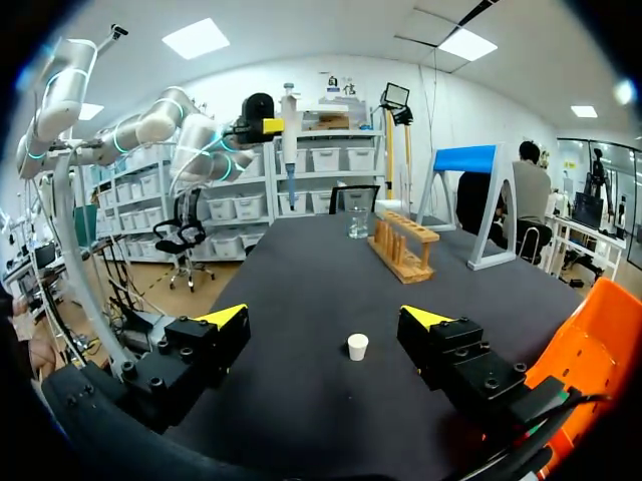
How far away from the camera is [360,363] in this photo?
194 mm

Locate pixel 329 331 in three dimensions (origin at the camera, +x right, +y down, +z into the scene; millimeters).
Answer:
(5, 123, 250)

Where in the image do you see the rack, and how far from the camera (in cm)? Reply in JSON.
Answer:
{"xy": [403, 246], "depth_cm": 37.4}

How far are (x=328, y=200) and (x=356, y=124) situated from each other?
3.728 ft

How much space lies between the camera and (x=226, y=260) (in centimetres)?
220.9

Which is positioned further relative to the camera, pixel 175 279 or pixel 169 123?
pixel 175 279

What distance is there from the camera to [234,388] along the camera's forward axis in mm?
158

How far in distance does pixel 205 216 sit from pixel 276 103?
1.63 m

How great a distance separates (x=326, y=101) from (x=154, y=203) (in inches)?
104.79

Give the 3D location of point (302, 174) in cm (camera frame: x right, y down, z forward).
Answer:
(-22.5, -58.8, 201.5)

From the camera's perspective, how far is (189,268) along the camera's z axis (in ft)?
6.08

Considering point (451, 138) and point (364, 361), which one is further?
point (451, 138)

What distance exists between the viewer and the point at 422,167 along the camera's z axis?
2522 millimetres

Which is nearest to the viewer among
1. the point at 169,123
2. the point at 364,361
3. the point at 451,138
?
the point at 364,361

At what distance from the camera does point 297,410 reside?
140 mm

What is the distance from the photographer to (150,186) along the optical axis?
192.0 centimetres

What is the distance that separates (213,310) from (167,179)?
2.59m

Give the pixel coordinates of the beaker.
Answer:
(358,223)

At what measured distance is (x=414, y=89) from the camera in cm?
221.9
